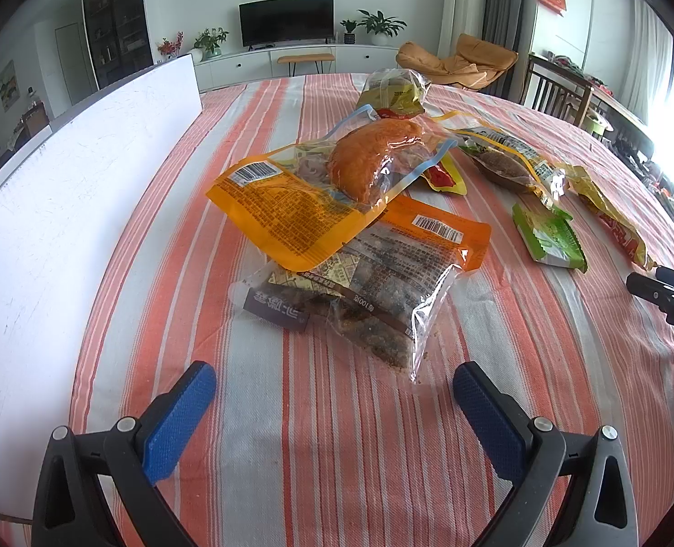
Question: what depth is the spot at pixel (213, 89) at
a: 206.5 cm b: 366.4 cm
Answer: a

Question: For this photo, is the spot at pixel (115, 225) or the spot at pixel (298, 411) closer to the camera?
a: the spot at pixel (298, 411) b: the spot at pixel (115, 225)
Answer: a

Question: How far do you reckon the spot at pixel (324, 57) is from the spot at pixel (242, 491)?
a: 122.5 cm b: 262.5 cm c: 57.2 cm
Answer: b

Question: What's the depth of the spot at pixel (438, 208) in this frame?
a: 17.8 cm b: 4.5 cm c: 8.9 cm d: 35.3 cm
Answer: a

Question: Find the distance between the spot at pixel (213, 89) and the spot at pixel (438, 208).
a: 284.5 cm b: 1270.5 cm c: 134.6 cm d: 601.2 cm
Answer: a

